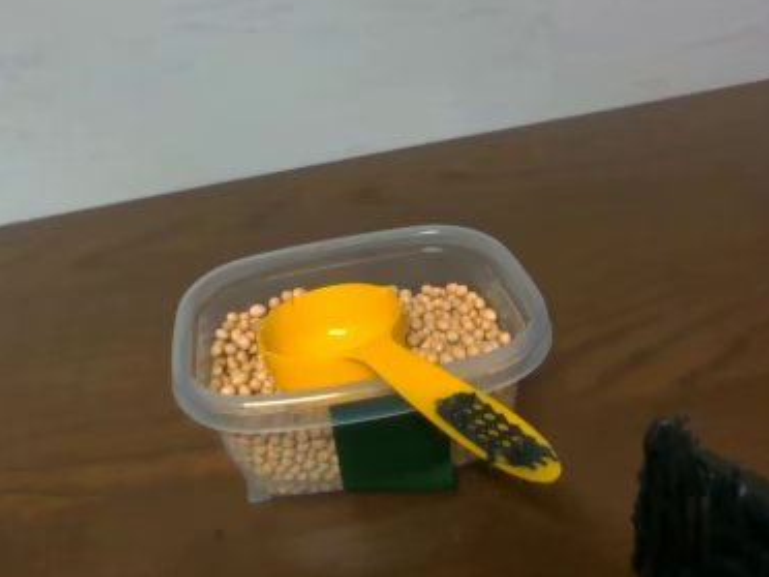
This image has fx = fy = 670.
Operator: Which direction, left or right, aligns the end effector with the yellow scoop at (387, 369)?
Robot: right
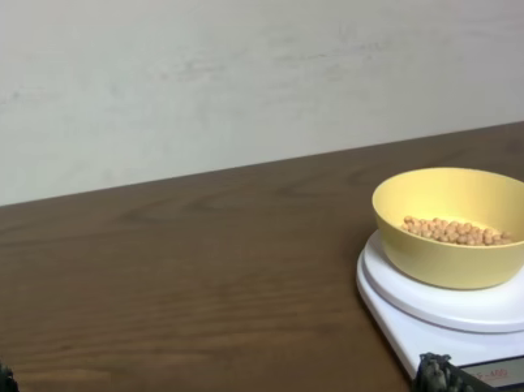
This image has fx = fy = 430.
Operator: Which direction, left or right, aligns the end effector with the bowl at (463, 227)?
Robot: right
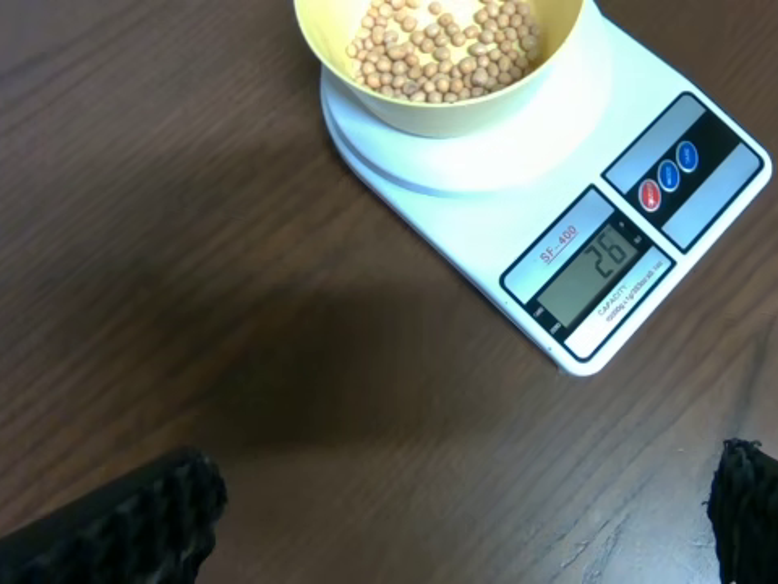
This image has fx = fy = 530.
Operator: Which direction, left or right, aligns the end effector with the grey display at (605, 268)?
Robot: right
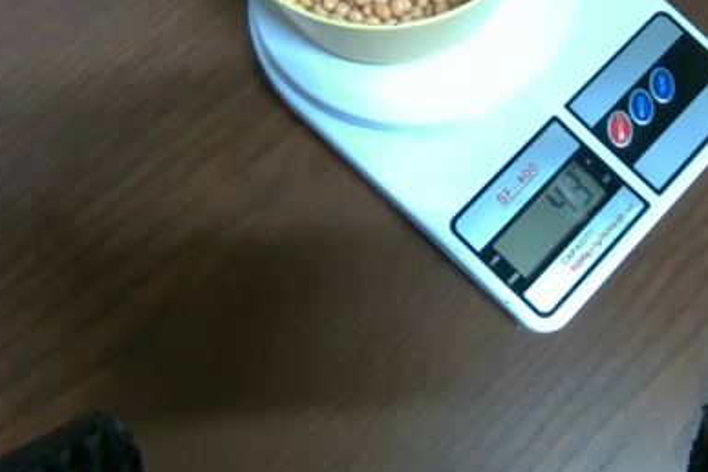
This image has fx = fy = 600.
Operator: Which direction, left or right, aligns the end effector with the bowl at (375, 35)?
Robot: left
